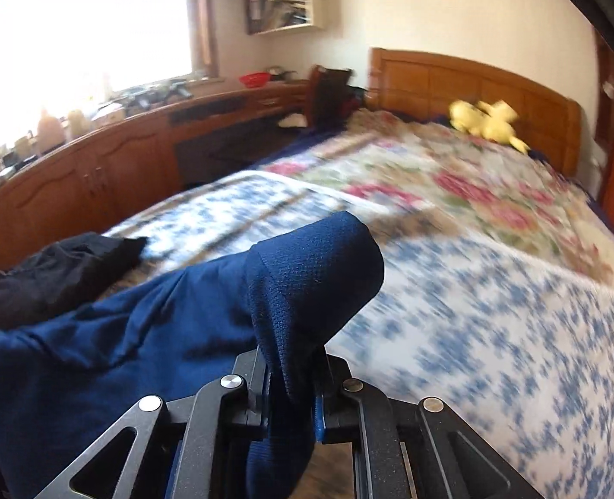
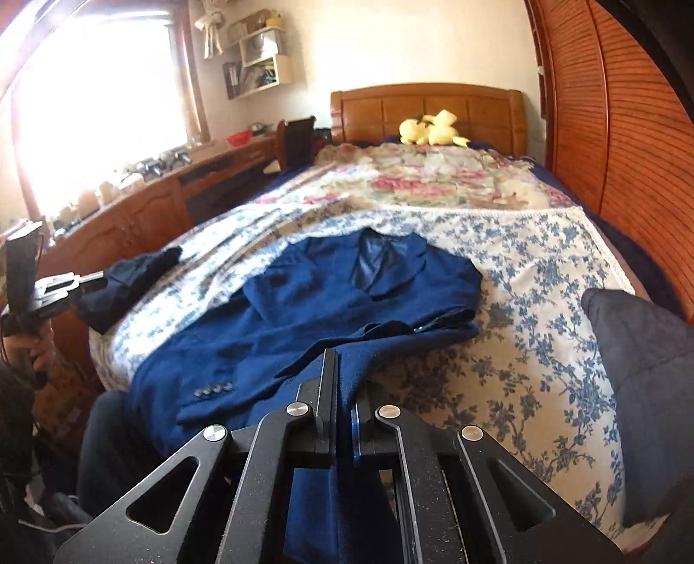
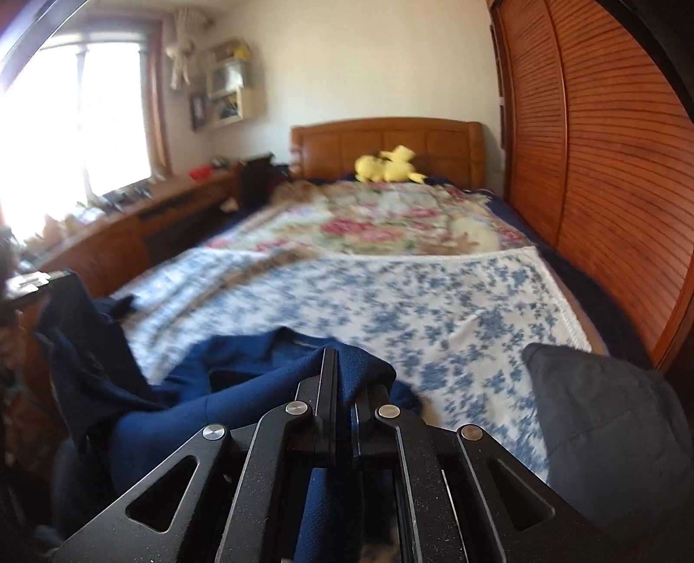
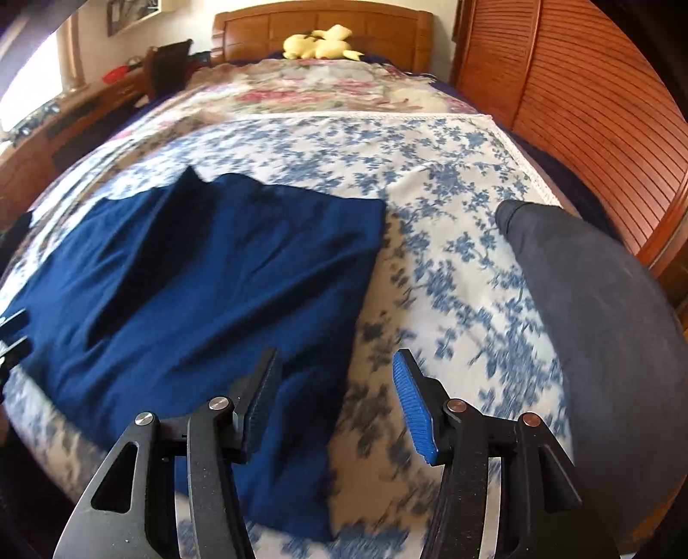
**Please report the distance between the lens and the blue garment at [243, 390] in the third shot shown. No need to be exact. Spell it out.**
one hundred eighty-four millimetres

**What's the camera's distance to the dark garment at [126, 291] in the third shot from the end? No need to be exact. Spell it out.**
five hundred thirty-seven millimetres

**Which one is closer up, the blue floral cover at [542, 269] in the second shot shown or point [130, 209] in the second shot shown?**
the blue floral cover at [542, 269] in the second shot shown

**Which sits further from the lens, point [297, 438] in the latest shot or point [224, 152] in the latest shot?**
point [224, 152] in the latest shot

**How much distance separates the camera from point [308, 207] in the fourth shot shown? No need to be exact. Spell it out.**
two hundred eighty-seven millimetres

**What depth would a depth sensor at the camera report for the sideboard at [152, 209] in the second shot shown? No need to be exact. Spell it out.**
one thousand eighty-five millimetres

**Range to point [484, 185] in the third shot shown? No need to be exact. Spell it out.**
one thousand six hundred one millimetres

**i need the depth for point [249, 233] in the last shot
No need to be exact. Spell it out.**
two hundred forty-seven millimetres

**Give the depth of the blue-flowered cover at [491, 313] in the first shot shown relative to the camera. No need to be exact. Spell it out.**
three hundred twenty-seven millimetres

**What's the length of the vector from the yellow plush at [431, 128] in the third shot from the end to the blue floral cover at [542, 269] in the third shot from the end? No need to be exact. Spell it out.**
one thousand four hundred thirteen millimetres

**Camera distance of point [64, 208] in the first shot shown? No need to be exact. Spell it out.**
six hundred thirty-three millimetres

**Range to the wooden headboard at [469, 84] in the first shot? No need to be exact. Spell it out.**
one thousand one hundred twenty millimetres

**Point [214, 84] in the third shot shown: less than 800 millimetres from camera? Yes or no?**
no

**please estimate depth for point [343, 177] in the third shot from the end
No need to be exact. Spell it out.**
one thousand two hundred twenty-three millimetres

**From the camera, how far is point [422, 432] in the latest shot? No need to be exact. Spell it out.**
seventy-one millimetres

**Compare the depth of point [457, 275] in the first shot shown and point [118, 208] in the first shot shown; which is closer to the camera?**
point [457, 275] in the first shot shown

